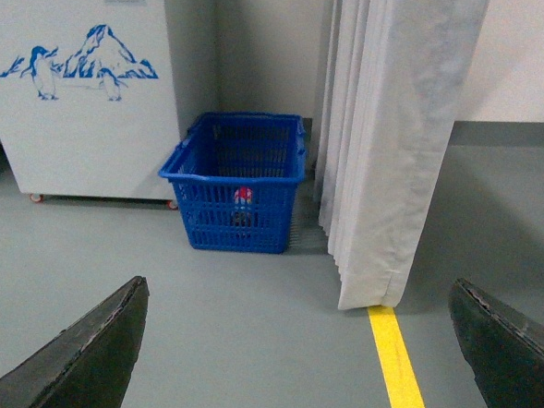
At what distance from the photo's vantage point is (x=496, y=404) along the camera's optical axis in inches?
3.29

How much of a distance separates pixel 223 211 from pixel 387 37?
1.736 feet

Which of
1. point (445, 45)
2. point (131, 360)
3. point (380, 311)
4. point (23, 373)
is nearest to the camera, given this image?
point (23, 373)

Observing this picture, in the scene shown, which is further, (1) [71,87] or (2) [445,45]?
(1) [71,87]

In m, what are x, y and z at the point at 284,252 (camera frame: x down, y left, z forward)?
(0.122, -0.032, 0.926)

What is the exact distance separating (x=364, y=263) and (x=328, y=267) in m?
0.190

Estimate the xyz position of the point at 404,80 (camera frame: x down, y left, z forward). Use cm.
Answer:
(-17.5, -18.8, 52.5)

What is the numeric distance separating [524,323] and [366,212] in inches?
22.29

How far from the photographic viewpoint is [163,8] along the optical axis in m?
0.767

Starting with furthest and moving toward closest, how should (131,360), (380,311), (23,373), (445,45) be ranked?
1. (380,311)
2. (445,45)
3. (131,360)
4. (23,373)

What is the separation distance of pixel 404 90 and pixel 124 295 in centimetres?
53.3

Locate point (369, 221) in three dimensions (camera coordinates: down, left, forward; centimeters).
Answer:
(3.0, -17.1, 64.4)

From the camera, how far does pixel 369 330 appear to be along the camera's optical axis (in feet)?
2.394

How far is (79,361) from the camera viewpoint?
0.227ft

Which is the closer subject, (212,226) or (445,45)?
(445,45)

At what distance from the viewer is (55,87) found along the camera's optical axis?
872 millimetres

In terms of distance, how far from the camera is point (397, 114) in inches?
21.57

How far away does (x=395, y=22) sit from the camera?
488mm

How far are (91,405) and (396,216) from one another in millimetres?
619

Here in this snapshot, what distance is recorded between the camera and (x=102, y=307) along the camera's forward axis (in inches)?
3.21

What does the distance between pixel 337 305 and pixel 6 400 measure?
2.561ft

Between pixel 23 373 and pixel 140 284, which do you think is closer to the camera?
pixel 23 373

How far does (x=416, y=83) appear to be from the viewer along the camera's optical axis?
20.76 inches
